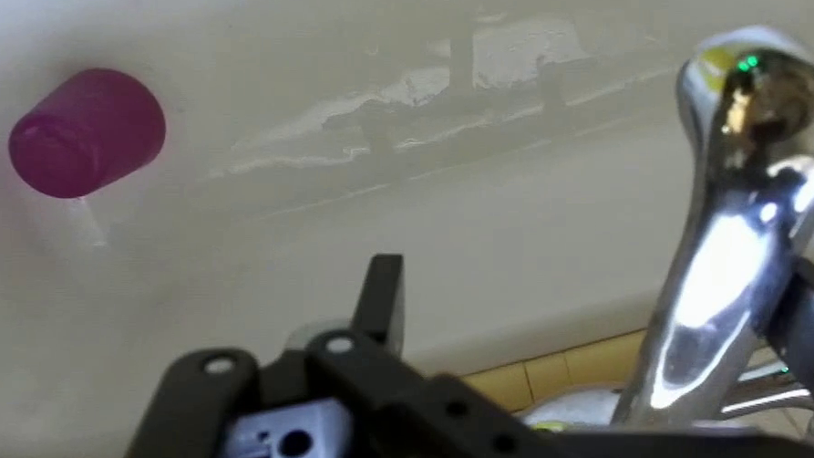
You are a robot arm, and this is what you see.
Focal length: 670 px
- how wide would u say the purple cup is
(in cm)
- 10.2 cm
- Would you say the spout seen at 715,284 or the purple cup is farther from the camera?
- The purple cup
